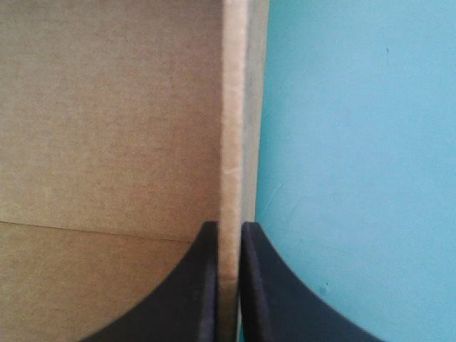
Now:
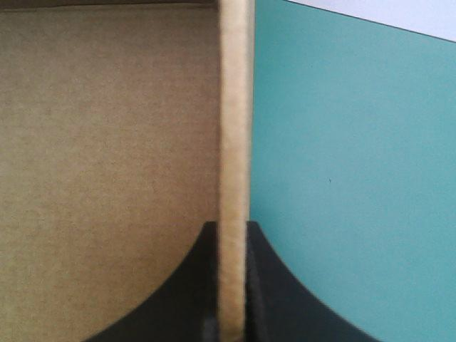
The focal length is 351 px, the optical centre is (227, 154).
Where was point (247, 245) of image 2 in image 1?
on the gripper
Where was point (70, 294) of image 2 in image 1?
out of view
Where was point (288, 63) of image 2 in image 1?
out of view
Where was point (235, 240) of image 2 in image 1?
moved
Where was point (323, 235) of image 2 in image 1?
[361, 125]
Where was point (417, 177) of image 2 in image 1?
out of view
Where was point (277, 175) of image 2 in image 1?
[291, 46]
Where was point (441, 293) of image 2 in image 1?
out of view
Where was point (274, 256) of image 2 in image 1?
on the gripper
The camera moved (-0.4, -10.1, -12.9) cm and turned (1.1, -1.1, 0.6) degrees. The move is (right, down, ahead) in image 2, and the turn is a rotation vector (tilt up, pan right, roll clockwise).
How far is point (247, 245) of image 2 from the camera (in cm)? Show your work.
Same point in image 1: it moves with the camera, so can't triangulate
Estimated depth ~ 9.8 cm
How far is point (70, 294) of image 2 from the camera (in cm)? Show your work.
Same point in image 1: out of view, so can't triangulate
Estimated depth ~ 17.7 cm
